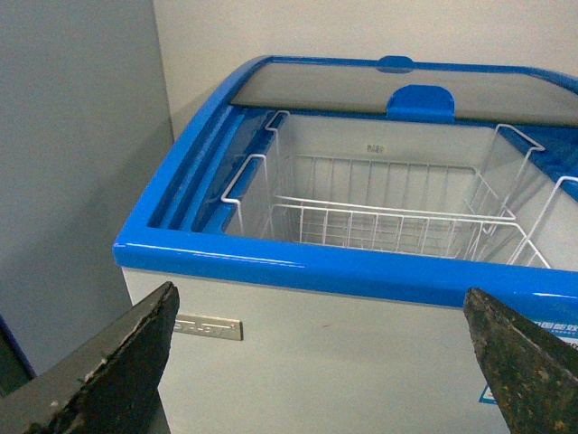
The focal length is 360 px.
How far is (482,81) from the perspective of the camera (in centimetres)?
60.3

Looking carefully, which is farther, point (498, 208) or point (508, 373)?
point (498, 208)

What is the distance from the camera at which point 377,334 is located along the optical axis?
284mm

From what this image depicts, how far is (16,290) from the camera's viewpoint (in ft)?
1.591

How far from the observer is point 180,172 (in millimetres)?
348

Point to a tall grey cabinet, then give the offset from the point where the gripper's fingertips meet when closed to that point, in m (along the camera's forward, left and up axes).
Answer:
[73,162], offset (0.454, 0.343, 0.115)

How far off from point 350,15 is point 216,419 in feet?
2.311

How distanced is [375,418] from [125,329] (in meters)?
0.332

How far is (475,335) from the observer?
96 millimetres

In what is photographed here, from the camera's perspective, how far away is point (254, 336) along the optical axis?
0.307 m

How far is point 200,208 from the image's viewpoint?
344 millimetres

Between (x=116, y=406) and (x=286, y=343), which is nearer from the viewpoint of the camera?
(x=116, y=406)

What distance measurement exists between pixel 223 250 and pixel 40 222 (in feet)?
1.266

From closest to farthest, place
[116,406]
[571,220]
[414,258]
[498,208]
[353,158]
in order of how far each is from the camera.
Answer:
[116,406], [414,258], [571,220], [498,208], [353,158]

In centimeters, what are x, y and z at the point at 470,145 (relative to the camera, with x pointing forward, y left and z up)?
(71.0, -36.1, 15.3)

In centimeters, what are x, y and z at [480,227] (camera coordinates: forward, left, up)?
(57.8, -31.0, -0.8)

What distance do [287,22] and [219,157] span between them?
446 millimetres

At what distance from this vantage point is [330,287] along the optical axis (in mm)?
264
